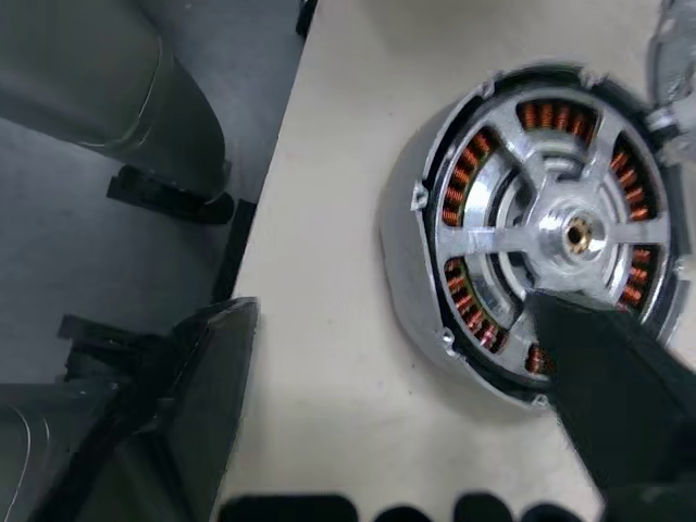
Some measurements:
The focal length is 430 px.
1. Is pixel x=616, y=223 less than 72 mm from the camera?
no
2. how far away is pixel x=388, y=67 from the camera in this shot
Report lengths in millimeters. No need to be exact.
133
3. Camera-to-pixel x=367, y=240 range in millimeters? No need to be exact.
130
